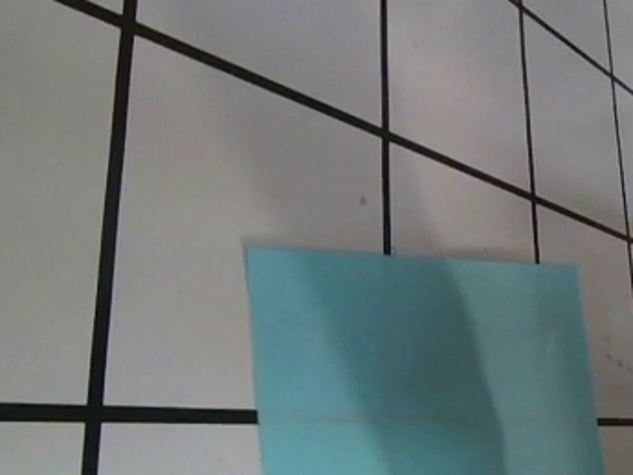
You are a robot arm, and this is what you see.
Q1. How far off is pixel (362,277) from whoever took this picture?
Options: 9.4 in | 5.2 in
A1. 9.4 in

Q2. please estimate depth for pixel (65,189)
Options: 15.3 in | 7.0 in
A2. 7.0 in

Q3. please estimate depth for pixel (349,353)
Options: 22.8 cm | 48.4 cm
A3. 22.8 cm

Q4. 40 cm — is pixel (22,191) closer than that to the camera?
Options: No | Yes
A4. Yes

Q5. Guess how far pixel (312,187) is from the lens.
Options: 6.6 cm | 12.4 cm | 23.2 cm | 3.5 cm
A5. 23.2 cm

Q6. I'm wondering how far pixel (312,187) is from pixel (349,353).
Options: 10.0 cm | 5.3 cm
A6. 5.3 cm

